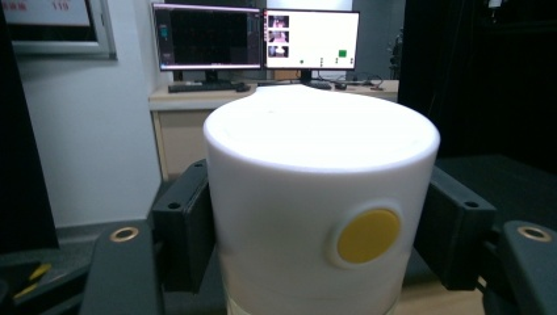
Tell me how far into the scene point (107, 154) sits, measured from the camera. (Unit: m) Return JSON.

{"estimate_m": 1.46}

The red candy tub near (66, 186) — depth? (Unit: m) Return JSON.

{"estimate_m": null}

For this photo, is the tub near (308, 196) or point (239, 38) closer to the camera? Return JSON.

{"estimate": "tub near (308, 196)"}

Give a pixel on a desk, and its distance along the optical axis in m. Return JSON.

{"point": [191, 99], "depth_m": 1.40}

